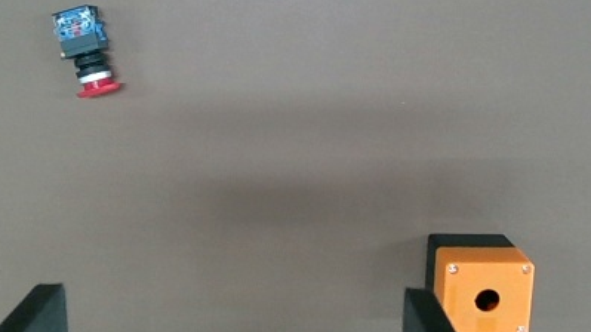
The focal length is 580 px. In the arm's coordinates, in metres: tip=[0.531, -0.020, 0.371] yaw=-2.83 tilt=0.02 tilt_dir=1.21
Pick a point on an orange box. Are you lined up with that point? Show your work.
Orange box: pixel (479, 274)
Spot straight below the gripper: (266, 103)
Error right in the picture ≈ 0.187 m
Error up in the picture ≈ -0.147 m
Picture right, in the arm's axes = (cos(yaw), sin(yaw)) = (cos(-2.83), sin(-2.83)) = (-0.952, -0.307)
Picture up, in the arm's axes = (-sin(yaw), cos(yaw)) = (0.307, -0.952)
Move = error right × picture right + error up × picture up = 0.187 × (-0.952, -0.307) + (-0.147) × (0.307, -0.952) = (-0.223, 0.083) m
Target = tip + move = (0.531, -0.020) + (-0.223, 0.083) = (0.308, 0.063) m
Length of the move = √((-0.223)² + 0.083²) = 0.238 m
Lined up (within 0.02 m)? 0.238 ≥ 0.02, so no
